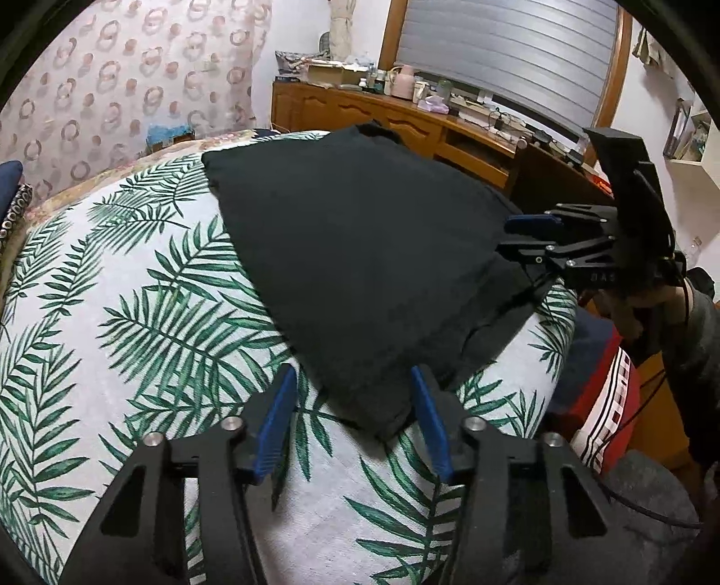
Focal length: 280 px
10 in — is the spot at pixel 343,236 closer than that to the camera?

Yes.

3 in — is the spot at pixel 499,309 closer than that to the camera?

No.

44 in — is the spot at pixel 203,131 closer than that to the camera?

No.

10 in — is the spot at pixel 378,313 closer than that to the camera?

Yes.

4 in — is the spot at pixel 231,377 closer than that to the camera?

No.

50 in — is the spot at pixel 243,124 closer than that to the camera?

No.

